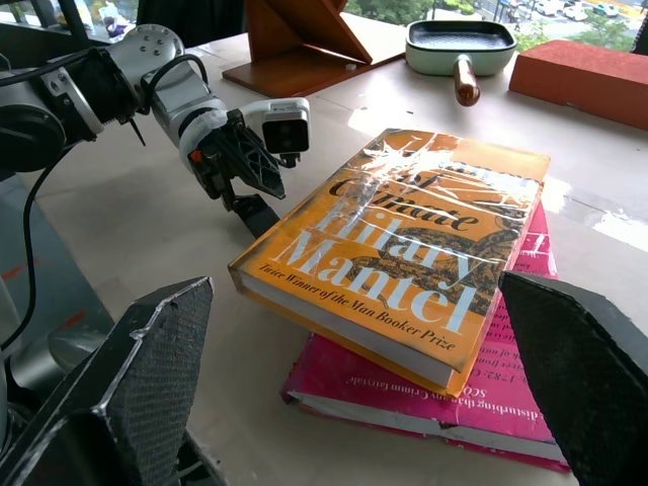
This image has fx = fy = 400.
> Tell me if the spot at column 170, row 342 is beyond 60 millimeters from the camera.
yes
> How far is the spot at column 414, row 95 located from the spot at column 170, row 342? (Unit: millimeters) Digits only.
592
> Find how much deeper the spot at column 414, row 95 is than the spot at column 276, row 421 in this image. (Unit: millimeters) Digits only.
353
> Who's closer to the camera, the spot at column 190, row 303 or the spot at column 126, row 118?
spot at column 190, row 303
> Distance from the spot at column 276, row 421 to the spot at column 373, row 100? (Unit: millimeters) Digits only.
476
